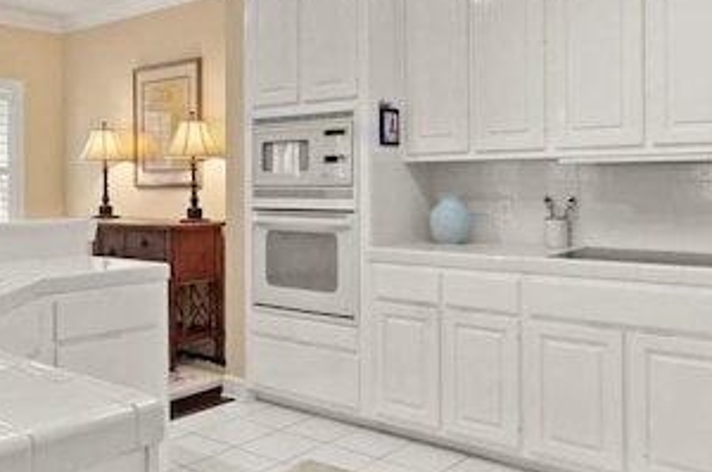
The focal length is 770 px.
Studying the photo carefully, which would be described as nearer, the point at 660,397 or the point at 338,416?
the point at 660,397

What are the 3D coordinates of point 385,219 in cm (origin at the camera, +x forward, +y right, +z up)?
(374, 14, 9)

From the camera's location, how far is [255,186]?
4.09 m

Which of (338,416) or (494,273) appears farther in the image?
(338,416)

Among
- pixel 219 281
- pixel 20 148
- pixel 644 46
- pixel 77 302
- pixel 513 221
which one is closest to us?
pixel 77 302

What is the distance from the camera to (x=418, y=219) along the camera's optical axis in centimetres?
396

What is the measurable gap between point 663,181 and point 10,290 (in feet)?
8.65

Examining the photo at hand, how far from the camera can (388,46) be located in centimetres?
370

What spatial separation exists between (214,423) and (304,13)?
2084 millimetres

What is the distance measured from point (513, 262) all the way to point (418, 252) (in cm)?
47

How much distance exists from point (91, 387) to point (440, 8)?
298 cm

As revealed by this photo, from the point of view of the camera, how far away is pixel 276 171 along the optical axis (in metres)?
3.99

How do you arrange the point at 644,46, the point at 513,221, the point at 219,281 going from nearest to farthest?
the point at 644,46 < the point at 513,221 < the point at 219,281

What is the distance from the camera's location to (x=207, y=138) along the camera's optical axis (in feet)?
16.4

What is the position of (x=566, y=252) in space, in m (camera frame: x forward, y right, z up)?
(3.43, 0.91, -0.06)

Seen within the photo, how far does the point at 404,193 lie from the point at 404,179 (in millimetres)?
71

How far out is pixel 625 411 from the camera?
296 centimetres

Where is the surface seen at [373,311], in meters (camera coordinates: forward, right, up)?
(3.66, 0.08, -0.35)

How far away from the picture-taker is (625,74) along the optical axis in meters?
3.12

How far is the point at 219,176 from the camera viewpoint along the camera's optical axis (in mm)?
5304

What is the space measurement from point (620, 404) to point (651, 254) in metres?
0.70

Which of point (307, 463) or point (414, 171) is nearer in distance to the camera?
point (307, 463)

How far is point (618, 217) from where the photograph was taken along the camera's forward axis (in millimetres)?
3512
